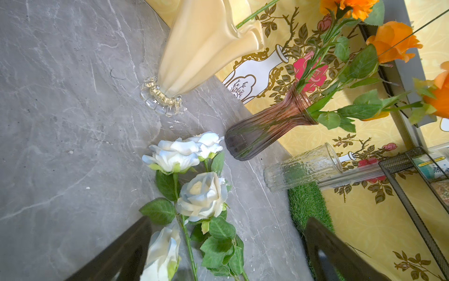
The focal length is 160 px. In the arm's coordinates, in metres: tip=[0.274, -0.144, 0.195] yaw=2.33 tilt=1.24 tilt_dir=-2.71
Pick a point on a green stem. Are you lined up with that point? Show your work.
Green stem: at (248, 19)
Going straight down, the gripper lands at: (128, 245)
Error right in the image ≈ 0.025 m
Error up in the image ≈ 0.288 m
Image right, in the arm's axes = (cos(yaw), sin(yaw)) = (cos(2.33), sin(2.33)) = (-0.688, 0.725)
Image up, in the arm's axes = (-sin(yaw), cos(yaw)) = (-0.725, -0.688)
Move = error right × image right + error up × image up = 0.025 × (-0.688, 0.725) + 0.288 × (-0.725, -0.688) = (-0.226, -0.180) m
New position = tip + move = (0.274, -0.144) + (-0.226, -0.180) = (0.048, -0.324) m
Distance to move = √((-0.226)² + (-0.180)²) = 0.289 m
Lined up (within 0.02 m)? 0.289 ≥ 0.02, so no
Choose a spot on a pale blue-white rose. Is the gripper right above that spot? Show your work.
Pale blue-white rose: at (203, 194)
Going straight down, the gripper lands at: (128, 245)
Error right in the image ≈ 0.057 m
Error up in the image ≈ 0.055 m
Image right, in the arm's axes = (cos(yaw), sin(yaw)) = (cos(2.33), sin(2.33)) = (-0.688, 0.725)
Image up, in the arm's axes = (-sin(yaw), cos(yaw)) = (-0.725, -0.688)
Move = error right × image right + error up × image up = 0.057 × (-0.688, 0.725) + 0.055 × (-0.725, -0.688) = (-0.079, 0.003) m
New position = tip + move = (0.274, -0.144) + (-0.079, 0.003) = (0.195, -0.141) m
Distance to move = √((-0.079)² + 0.003²) = 0.079 m
Lined up (within 0.02 m)? 0.079 ≥ 0.02, so no
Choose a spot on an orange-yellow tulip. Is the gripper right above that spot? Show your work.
Orange-yellow tulip: at (360, 13)
Going straight down, the gripper lands at: (128, 245)
Error right in the image ≈ 0.124 m
Error up in the image ≈ 0.246 m
Image right, in the arm's axes = (cos(yaw), sin(yaw)) = (cos(2.33), sin(2.33)) = (-0.688, 0.725)
Image up, in the arm's axes = (-sin(yaw), cos(yaw)) = (-0.725, -0.688)
Move = error right × image right + error up × image up = 0.124 × (-0.688, 0.725) + 0.246 × (-0.725, -0.688) = (-0.264, -0.079) m
New position = tip + move = (0.274, -0.144) + (-0.264, -0.079) = (0.010, -0.223) m
Distance to move = √((-0.264)² + (-0.079)²) = 0.276 m
Lined up (within 0.02 m)? 0.276 ≥ 0.02, so no
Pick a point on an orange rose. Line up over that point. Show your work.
Orange rose: at (393, 31)
Going straight down, the gripper lands at: (128, 245)
Error right in the image ≈ 0.220 m
Error up in the image ≈ 0.279 m
Image right, in the arm's axes = (cos(yaw), sin(yaw)) = (cos(2.33), sin(2.33)) = (-0.688, 0.725)
Image up, in the arm's axes = (-sin(yaw), cos(yaw)) = (-0.725, -0.688)
Move = error right × image right + error up × image up = 0.220 × (-0.688, 0.725) + 0.279 × (-0.725, -0.688) = (-0.354, -0.032) m
New position = tip + move = (0.274, -0.144) + (-0.354, -0.032) = (-0.080, -0.176) m
Distance to move = √((-0.354)² + (-0.032)²) = 0.355 m
Already lined up (within 0.02 m)? 0.355 ≥ 0.02, so no
